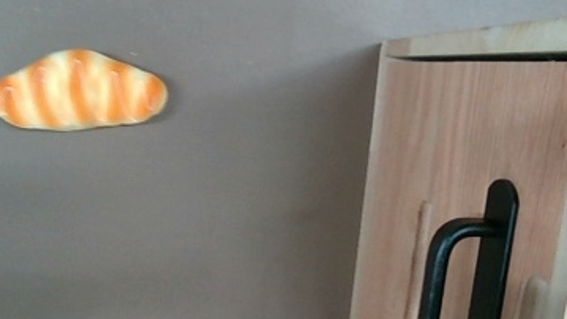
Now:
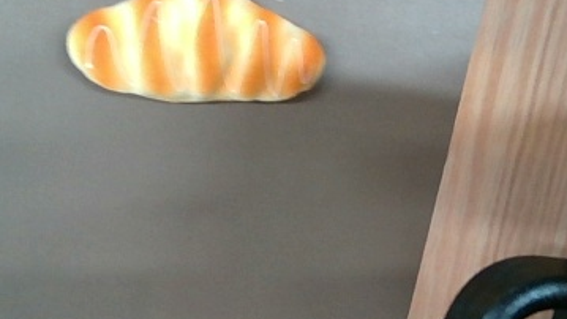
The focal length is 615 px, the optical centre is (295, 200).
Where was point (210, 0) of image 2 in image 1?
[76, 63]
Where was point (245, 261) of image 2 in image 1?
[135, 237]
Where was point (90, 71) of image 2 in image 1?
[6, 117]
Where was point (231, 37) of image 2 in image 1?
[94, 84]
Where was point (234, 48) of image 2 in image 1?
[97, 91]
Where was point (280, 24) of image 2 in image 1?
[129, 72]
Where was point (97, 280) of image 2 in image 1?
[31, 258]
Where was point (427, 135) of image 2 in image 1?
[255, 136]
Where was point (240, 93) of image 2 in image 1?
[108, 121]
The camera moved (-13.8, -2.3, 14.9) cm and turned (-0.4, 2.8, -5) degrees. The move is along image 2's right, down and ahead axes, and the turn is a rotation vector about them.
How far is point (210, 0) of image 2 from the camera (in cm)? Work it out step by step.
Same point in image 1: (76, 63)
Lens distortion: small
Without the rotation = (76, 63) rotated by (0.4, -2.8, 5) degrees = (54, 36)
Shift in x = 54 - 210 = -156 px
Pixels from centre = 54 - 295 = -241 px
Depth = (focal length × move right - pixels from centre × move ahead) / shift = (615 × (-13.8) - (-241) × 14.9) / (-156) = (-8487 - (-3590.9)) / (-156) = -4896.1 / (-156) = 31.4 cm
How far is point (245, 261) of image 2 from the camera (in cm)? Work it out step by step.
Same point in image 1: (135, 237)
Lens distortion: small
Without the rotation = (135, 237) rotated by (0.4, -2.8, 5) degrees = (100, 218)
Shift in x = 100 - 245 = -145 px
Pixels from centre = 100 - 295 = -195 px
Depth = (focal length × move right - pixels from centre × move ahead) / shift = (615 × (-13.8) - (-195) × 14.9) / (-145) = (-8487 - (-2905.5)) / (-145) = -5581.5 / (-145) = 38.5 cm
